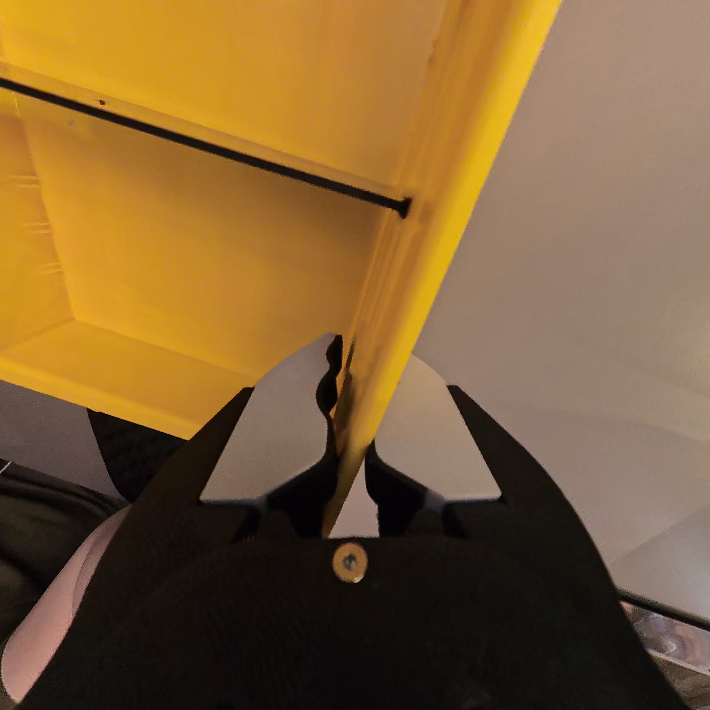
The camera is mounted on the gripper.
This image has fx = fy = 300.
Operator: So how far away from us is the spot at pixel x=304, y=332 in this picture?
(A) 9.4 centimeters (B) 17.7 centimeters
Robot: (B) 17.7 centimeters
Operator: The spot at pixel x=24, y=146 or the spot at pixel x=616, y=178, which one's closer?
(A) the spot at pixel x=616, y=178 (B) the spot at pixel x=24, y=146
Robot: (A) the spot at pixel x=616, y=178
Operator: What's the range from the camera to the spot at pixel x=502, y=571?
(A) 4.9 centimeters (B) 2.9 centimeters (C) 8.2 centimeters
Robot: (A) 4.9 centimeters
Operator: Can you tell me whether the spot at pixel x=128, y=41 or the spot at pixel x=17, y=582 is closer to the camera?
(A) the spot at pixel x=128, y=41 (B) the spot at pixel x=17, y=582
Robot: (A) the spot at pixel x=128, y=41
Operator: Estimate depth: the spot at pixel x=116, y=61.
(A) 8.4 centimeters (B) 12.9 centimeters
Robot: (B) 12.9 centimeters
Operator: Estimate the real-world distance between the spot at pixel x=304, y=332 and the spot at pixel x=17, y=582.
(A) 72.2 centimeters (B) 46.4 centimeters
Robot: (B) 46.4 centimeters
